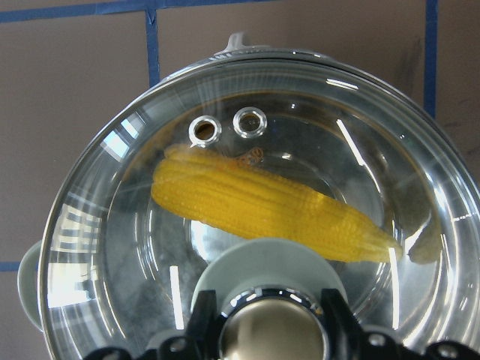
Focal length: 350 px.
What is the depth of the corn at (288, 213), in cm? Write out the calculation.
Physical span ≈ 17.6 cm
Edge pixels: (155, 169), (402, 251)
Span in the image = √((402 - 155)² + (251 - 169)²) = 260 px
Depth = focal length · physical span / span in the image = 350 · 17.6 / 260 = 23.7 cm
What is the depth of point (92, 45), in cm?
31.4
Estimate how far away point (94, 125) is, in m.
0.32
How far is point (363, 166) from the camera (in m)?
0.25
